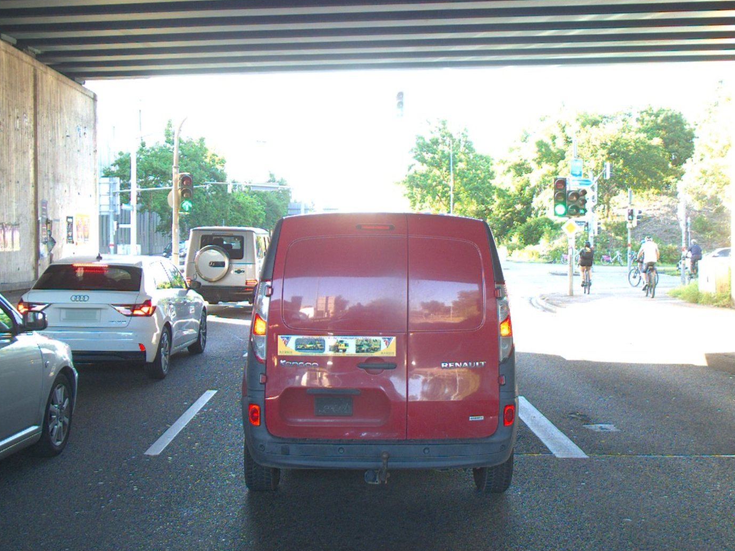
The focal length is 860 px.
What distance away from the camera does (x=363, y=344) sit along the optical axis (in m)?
5.07

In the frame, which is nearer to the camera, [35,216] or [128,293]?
[128,293]

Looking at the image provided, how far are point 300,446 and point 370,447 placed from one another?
41 cm

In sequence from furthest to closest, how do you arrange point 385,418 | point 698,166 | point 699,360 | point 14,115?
point 698,166 > point 14,115 > point 699,360 > point 385,418

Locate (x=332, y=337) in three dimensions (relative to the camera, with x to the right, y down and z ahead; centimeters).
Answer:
(-21, 35, 511)

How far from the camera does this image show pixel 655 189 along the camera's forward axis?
241ft

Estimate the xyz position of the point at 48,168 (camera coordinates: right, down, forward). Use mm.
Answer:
(-6306, -2015, 17026)

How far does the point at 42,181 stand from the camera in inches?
656

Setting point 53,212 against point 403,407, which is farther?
point 53,212

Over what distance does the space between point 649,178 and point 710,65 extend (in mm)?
54152

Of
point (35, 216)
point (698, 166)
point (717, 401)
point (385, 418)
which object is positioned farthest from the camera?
point (698, 166)

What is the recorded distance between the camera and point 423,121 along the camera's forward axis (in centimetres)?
7570

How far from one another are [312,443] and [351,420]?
0.86 ft

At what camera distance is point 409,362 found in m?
5.10

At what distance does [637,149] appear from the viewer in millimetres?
68467

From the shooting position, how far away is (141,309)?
985 cm

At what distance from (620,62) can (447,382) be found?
14643mm

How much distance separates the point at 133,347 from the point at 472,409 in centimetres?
564

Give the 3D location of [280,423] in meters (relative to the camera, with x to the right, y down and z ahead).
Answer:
(-0.52, 0.84, 5.13)

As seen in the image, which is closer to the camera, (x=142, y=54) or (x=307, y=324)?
(x=307, y=324)

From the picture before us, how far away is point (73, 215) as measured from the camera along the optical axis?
18.5 metres

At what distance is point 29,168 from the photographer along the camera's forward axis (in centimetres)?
1607

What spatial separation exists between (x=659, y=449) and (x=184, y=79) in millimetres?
15347
